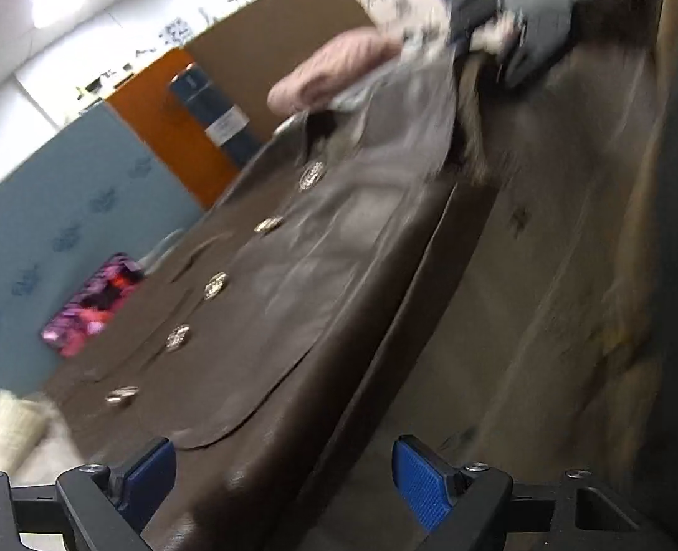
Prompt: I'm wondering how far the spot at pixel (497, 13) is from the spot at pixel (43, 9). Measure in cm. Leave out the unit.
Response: 392.3

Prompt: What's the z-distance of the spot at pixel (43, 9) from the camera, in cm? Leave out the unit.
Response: 270.6

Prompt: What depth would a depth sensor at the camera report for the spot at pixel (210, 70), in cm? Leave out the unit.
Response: 79.5

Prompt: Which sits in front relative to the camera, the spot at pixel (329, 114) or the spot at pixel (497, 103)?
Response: spot at pixel (497, 103)

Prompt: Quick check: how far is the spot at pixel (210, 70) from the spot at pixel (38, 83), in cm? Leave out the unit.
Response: 375.3

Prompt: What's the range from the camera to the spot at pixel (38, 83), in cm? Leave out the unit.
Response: 330.7

